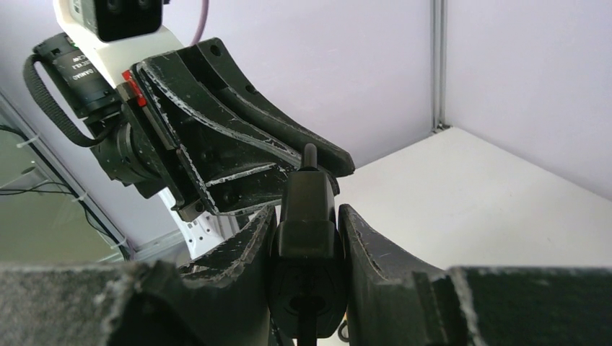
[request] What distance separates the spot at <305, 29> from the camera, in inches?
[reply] It's roughly 29.3 inches from the lens.
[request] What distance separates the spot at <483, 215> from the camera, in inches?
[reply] It's roughly 26.6 inches from the lens.
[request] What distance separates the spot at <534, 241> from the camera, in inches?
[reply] It's roughly 23.5 inches from the lens.
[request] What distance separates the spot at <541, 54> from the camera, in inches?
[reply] It's roughly 25.6 inches from the lens.
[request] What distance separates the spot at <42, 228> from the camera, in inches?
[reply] It's roughly 33.3 inches from the lens.
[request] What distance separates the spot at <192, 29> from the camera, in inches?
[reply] It's roughly 25.4 inches from the lens.
